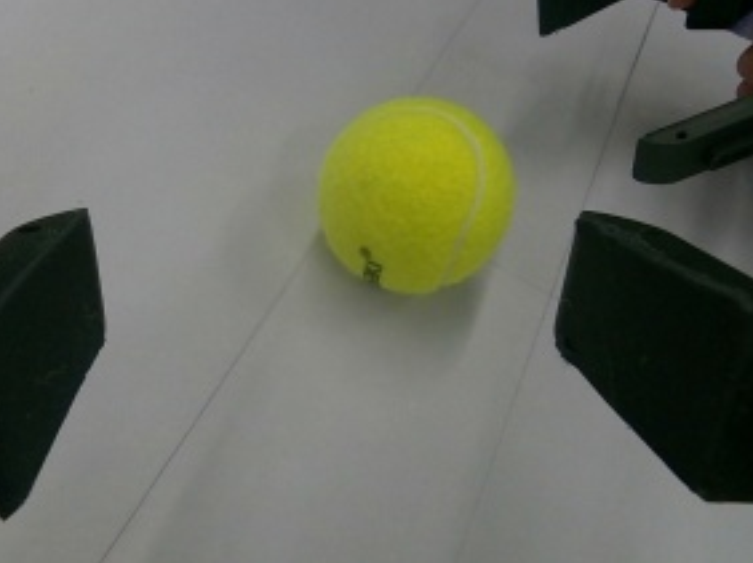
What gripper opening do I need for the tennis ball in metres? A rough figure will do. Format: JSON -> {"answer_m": 0.06}
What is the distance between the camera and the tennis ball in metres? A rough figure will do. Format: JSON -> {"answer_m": 0.17}
